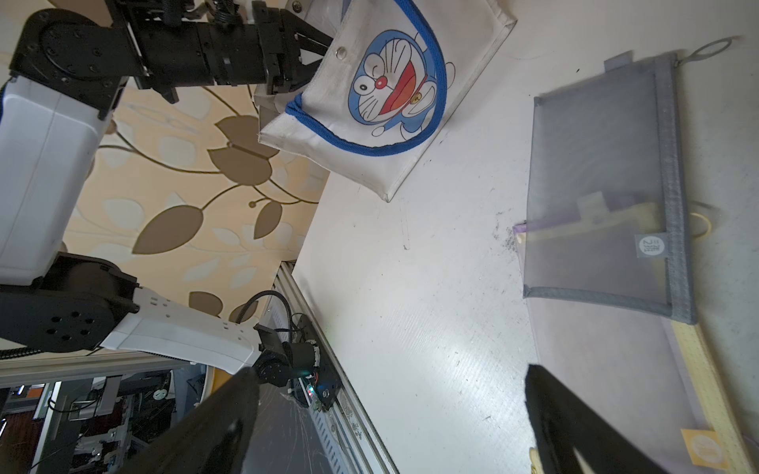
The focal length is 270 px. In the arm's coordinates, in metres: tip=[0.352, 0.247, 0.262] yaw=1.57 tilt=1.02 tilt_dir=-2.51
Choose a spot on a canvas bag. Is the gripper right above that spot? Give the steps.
Canvas bag: pixel (365, 109)
Where the gripper would land: (562, 343)
Error right in the picture ~ -0.151 m
Error up in the picture ~ 0.270 m
Picture right, in the arm's axes = (cos(yaw), sin(yaw)) = (cos(1.57), sin(1.57)) = (0.001, 1.000)
Picture up, in the arm's axes = (-sin(yaw), cos(yaw)) = (-1.000, 0.001)
Move = error right * picture right + error up * picture up = -0.151 * (0.001, 1.000) + 0.270 * (-1.000, 0.001) = (-0.270, -0.151) m
New position = tip + move = (0.352, 0.247) + (-0.270, -0.151) = (0.082, 0.096) m
Length of the move = sqrt((-0.270)**2 + (-0.151)**2) = 0.309 m
Lined up (within 0.02 m)? 0.309 >= 0.02, so no
